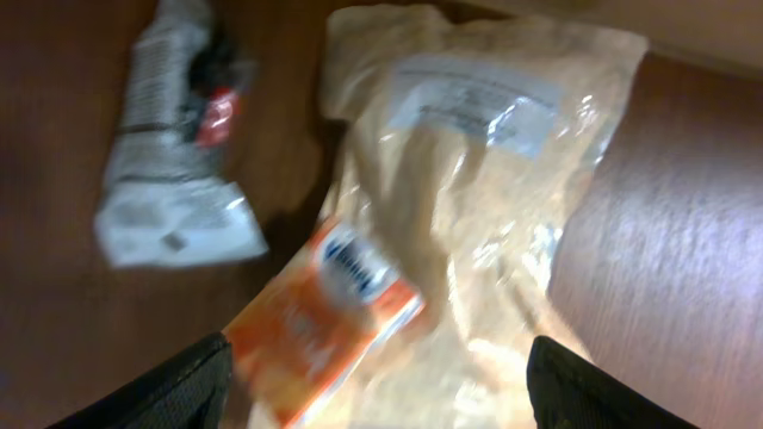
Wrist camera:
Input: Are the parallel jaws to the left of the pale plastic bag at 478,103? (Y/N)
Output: Y
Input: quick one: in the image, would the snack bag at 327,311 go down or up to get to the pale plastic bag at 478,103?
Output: Up
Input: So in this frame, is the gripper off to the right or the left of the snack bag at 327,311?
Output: Right
